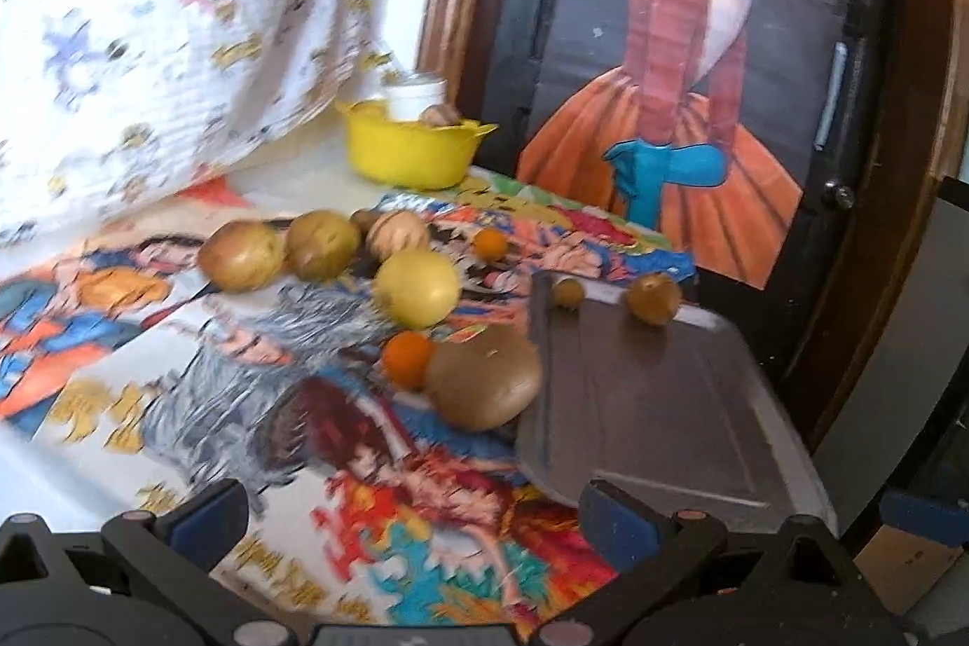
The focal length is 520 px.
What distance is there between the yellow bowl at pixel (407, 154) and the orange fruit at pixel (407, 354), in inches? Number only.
16.3

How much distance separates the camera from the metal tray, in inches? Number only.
12.5

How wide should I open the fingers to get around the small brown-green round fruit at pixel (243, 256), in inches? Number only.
2.2

